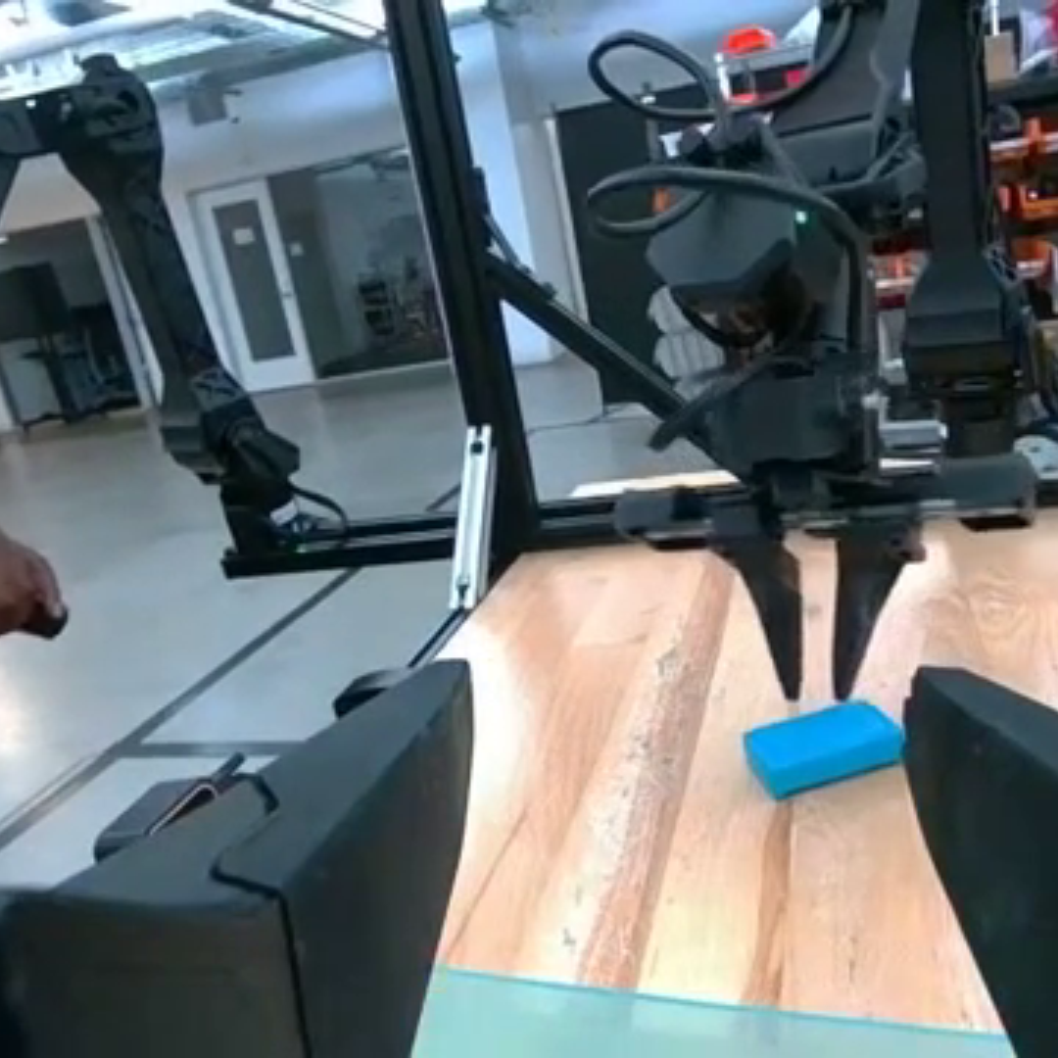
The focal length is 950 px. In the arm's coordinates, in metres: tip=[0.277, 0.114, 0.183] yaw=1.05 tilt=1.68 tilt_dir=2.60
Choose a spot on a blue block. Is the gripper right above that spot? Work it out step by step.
Blue block: pixel (833, 745)
Where the gripper would land: below the image
Gap right in the image: about 0.064 m
Gap up in the image: about 0.274 m
Image right, in the arm's axes = (cos(yaw), sin(yaw)) = (cos(1.05), sin(1.05)) = (0.498, 0.867)
Image up, in the arm's axes = (-sin(yaw), cos(yaw)) = (-0.867, 0.498)
Move = gap right * image right + gap up * image up = 0.064 * (0.498, 0.867) + 0.274 * (-0.867, 0.498) = (-0.206, 0.192) m
Target = tip + move = (0.277, 0.114) + (-0.206, 0.192) = (0.071, 0.306) m
Distance to move = sqrt((-0.206)^2 + 0.192^2) = 0.282 m
Lined up (within 0.02 m)? 0.282 >= 0.02, so no
